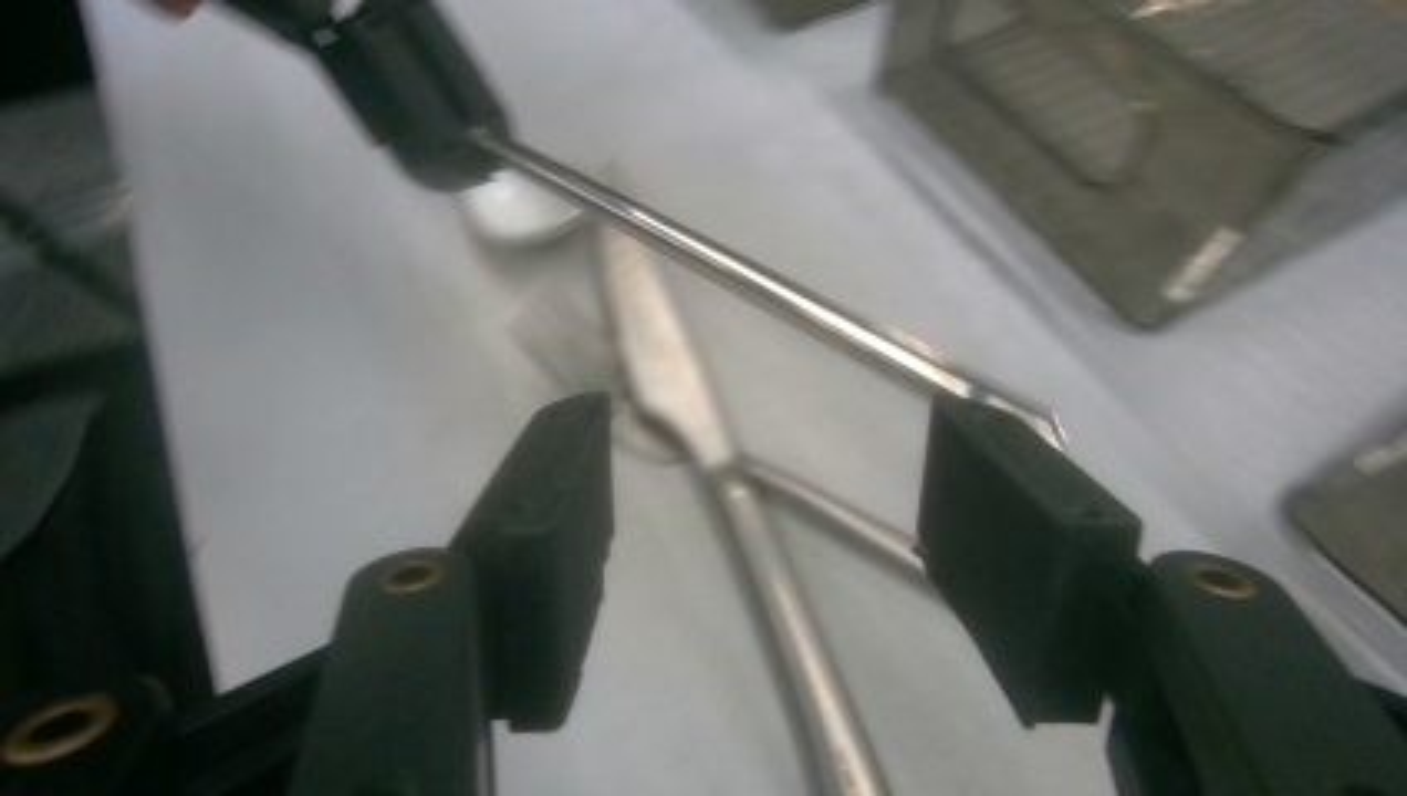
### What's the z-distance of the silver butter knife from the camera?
Roughly 8.6 inches

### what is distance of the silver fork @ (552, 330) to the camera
Roughly 9.1 inches

